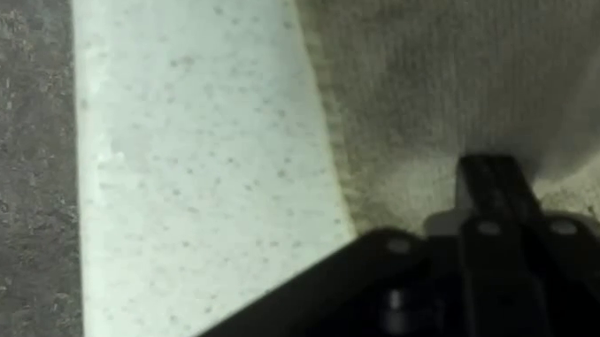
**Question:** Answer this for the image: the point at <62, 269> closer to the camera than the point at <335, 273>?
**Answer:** Nope.

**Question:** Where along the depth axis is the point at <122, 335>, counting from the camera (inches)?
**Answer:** 7.3 in.

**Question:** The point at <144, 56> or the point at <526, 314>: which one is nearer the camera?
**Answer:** The point at <526, 314>.

